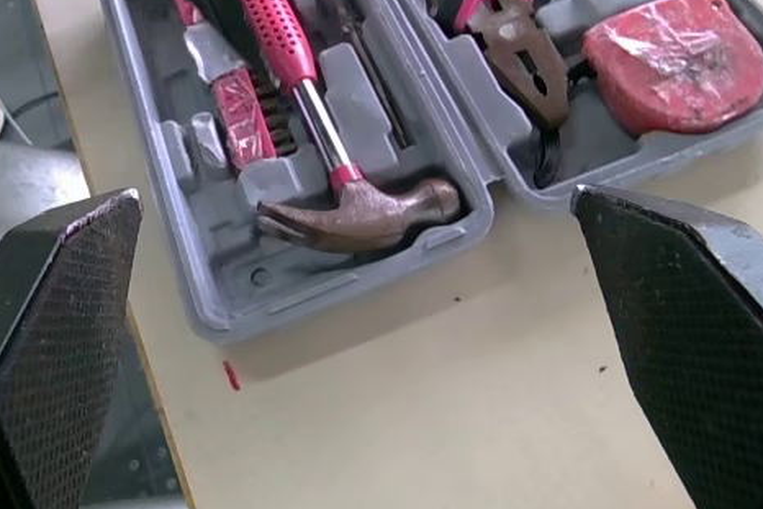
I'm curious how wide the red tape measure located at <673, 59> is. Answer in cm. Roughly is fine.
That'd be about 6 cm.
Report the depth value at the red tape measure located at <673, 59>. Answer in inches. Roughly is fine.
9 in or so.
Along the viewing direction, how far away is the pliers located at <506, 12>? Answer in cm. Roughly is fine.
About 27 cm.
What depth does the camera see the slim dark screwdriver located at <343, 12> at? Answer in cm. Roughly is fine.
29 cm.
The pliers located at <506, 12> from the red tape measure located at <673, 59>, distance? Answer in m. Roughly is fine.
Approximately 0.07 m.
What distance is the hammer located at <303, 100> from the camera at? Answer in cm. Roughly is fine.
The hammer located at <303, 100> sits about 27 cm away.
